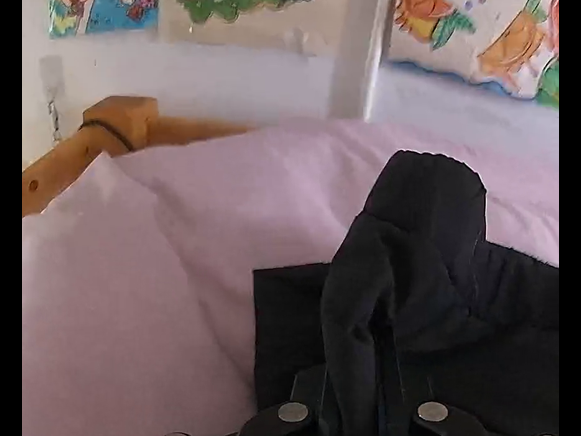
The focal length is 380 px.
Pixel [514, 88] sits 39.8 cm from the camera.
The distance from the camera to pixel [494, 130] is 44.5 cm.
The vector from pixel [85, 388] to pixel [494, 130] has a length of 51.1 cm.
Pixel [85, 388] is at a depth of 15.6 cm.
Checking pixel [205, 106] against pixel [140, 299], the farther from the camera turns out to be pixel [205, 106].
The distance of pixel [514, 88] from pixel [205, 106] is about 42.1 cm.
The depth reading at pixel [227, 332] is 21.5 cm.
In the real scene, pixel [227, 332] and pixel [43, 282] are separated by 12.6 cm, point to point.
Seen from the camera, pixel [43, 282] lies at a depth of 20.5 cm.
